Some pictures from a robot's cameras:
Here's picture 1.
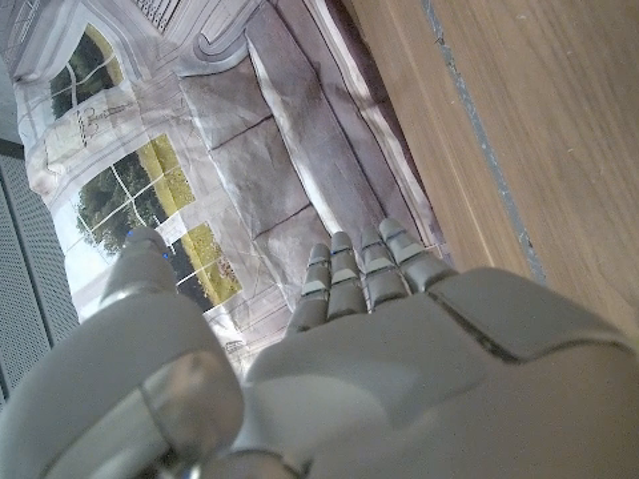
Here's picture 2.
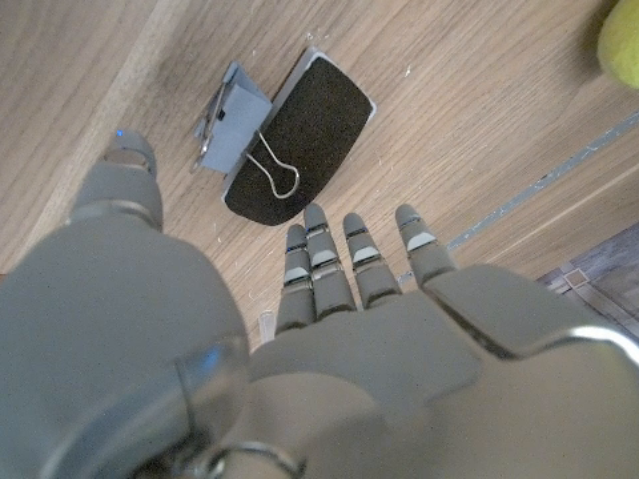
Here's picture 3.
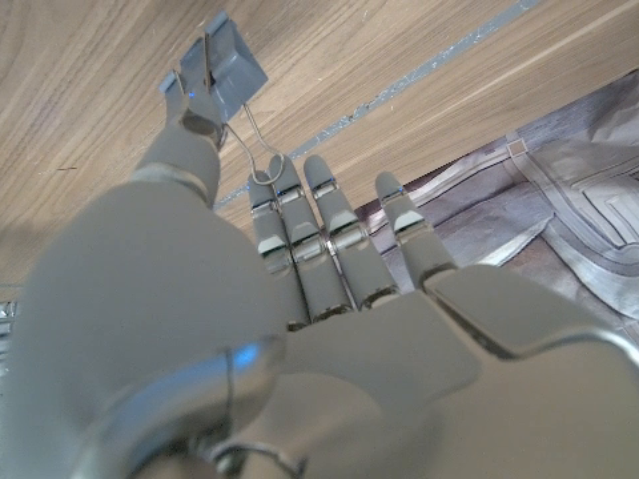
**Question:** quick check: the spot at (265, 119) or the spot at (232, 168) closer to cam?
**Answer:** The spot at (265, 119).

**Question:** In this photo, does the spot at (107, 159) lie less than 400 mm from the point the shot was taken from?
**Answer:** Yes.

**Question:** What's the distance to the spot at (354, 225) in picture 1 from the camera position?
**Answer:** About 588 mm.

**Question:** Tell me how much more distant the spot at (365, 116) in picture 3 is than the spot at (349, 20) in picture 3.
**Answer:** About 117 mm.

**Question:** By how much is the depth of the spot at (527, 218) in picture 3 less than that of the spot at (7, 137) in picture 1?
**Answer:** 791 mm.

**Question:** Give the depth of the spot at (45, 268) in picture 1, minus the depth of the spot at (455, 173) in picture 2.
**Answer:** 952 mm.

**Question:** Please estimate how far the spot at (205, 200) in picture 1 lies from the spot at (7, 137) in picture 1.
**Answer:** About 1431 mm.

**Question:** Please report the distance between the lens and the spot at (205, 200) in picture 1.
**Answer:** About 570 mm.

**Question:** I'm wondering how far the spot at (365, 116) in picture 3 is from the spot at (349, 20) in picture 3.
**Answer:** About 125 mm.

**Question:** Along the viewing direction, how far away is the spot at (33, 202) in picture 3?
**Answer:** About 341 mm.

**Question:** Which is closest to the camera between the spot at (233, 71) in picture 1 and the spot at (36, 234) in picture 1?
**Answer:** The spot at (233, 71) in picture 1.

